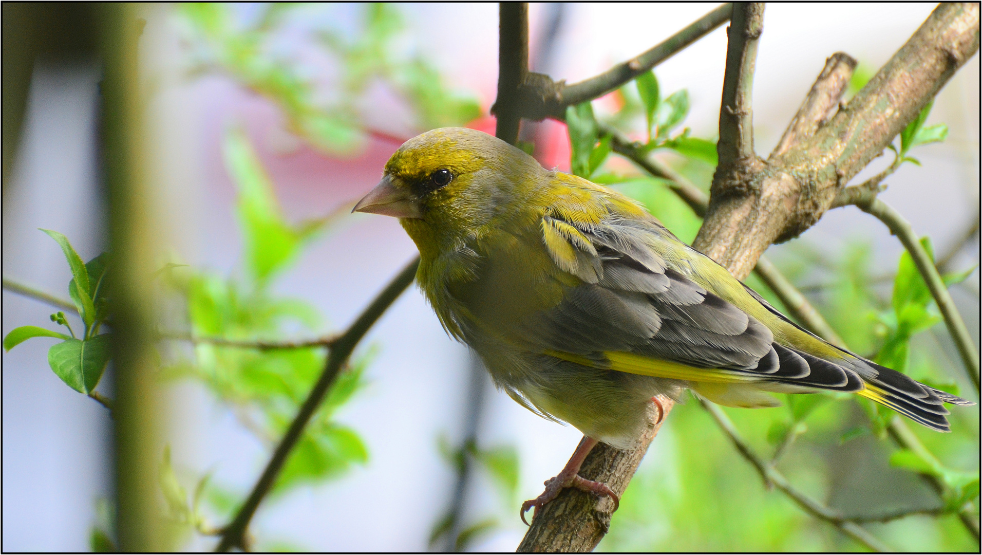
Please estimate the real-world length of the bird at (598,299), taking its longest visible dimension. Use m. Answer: Estimated 0.143m.
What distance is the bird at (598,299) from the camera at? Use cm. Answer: Approximately 21.9cm.
